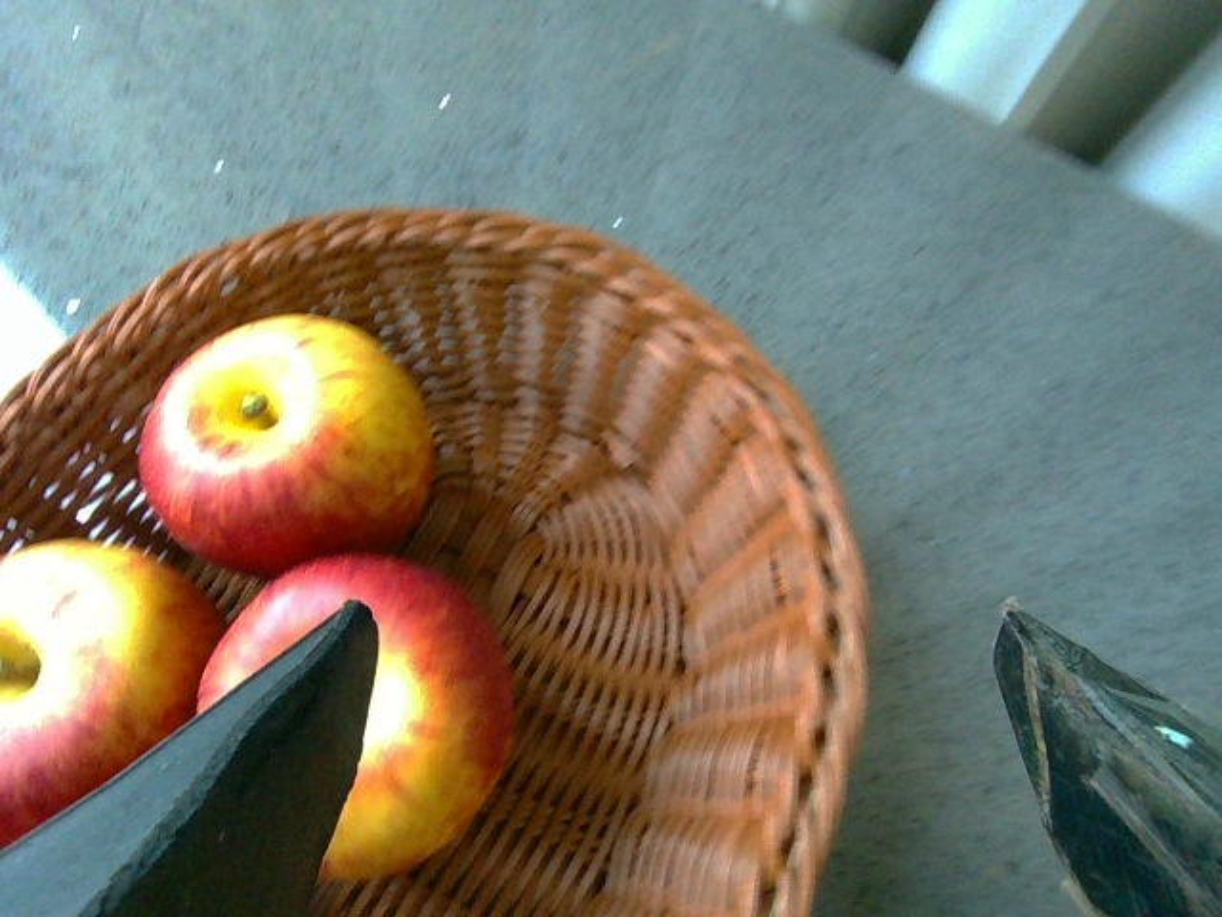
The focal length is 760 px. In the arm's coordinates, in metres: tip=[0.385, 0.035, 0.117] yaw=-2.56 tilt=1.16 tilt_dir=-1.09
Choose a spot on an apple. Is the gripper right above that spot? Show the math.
Apple: pixel (287, 440)
Going straight down, the gripper lands at: (503, 835)
Offset right in the picture ≈ -0.075 m
Offset up in the picture ≈ 0.082 m
Picture right, in the arm's axes = (cos(yaw), sin(yaw)) = (cos(-2.56), sin(-2.56)) = (-0.836, -0.549)
Picture up, in the arm's axes = (-sin(yaw), cos(yaw)) = (0.549, -0.836)
Move = offset right * picture right + offset up * picture up = -0.075 * (-0.836, -0.549) + 0.082 * (0.549, -0.836) = (0.108, -0.027) m
Goal = tip + move = (0.385, 0.035) + (0.108, -0.027) = (0.493, 0.008) m
Length of the move = sqrt(0.108^2 + (-0.027)^2) = 0.111 m
Lined up (within 0.02 m)? 0.111 >= 0.02, so no
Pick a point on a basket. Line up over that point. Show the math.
Basket: pixel (638, 507)
Going straight down, the gripper lands at: (503, 835)
Offset right in the picture ≈ 0.033 m
Offset up in the picture ≈ 0.101 m
Picture right, in the arm's axes = (cos(yaw), sin(yaw)) = (cos(-2.56), sin(-2.56)) = (-0.836, -0.549)
Picture up, in the arm's axes = (-sin(yaw), cos(yaw)) = (0.549, -0.836)
Move = offset right * picture right + offset up * picture up = 0.033 * (-0.836, -0.549) + 0.101 * (0.549, -0.836) = (0.028, -0.103) m
Goal = tip + move = (0.385, 0.035) + (0.028, -0.103) = (0.413, -0.068) m
Length of the move = sqrt(0.028^2 + (-0.103)^2) = 0.107 m
Lined up before the move (within 0.02 m)? 0.107 >= 0.02, so no
